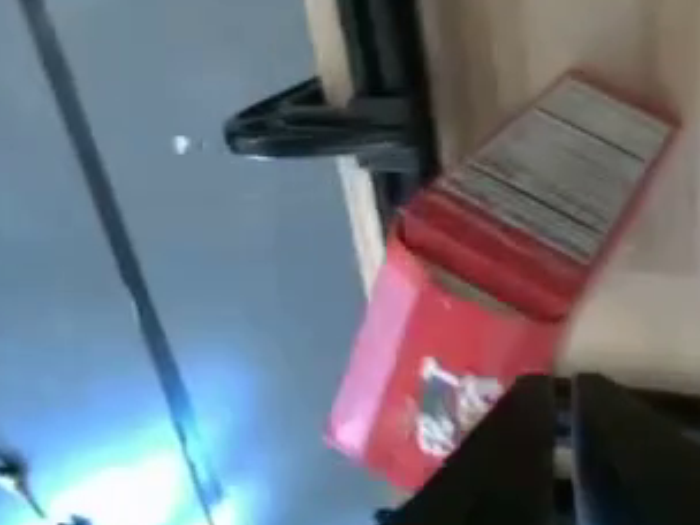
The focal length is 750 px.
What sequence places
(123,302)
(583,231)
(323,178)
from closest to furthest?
(583,231) → (323,178) → (123,302)

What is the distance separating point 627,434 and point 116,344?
7.274 ft

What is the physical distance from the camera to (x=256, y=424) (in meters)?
2.038

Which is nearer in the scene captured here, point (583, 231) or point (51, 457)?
point (583, 231)

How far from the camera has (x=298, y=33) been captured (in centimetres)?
140.4

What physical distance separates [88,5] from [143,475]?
4.679 feet

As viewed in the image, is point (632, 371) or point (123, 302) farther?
point (123, 302)

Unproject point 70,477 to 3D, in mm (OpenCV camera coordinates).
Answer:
(-908, 720, 2694)

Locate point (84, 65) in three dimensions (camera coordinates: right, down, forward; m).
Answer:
(-0.551, -0.419, 1.742)

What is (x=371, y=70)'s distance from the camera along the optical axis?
25.6cm

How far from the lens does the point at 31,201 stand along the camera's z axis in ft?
6.817

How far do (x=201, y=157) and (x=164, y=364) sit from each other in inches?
26.78

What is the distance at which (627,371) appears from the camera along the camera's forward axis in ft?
0.901

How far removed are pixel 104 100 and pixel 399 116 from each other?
63.87 inches

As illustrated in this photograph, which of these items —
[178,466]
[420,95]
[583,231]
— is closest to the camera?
[583,231]

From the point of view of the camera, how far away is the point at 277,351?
1859mm

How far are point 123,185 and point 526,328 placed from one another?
181.3cm

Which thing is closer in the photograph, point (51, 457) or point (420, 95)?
point (420, 95)

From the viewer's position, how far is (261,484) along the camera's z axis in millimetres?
2161

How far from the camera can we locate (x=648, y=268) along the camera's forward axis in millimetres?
251

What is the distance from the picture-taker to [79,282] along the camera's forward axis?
2.139 meters

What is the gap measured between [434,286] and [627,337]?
0.151 meters

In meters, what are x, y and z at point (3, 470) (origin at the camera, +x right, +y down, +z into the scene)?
(-1.204, 0.745, 2.922)
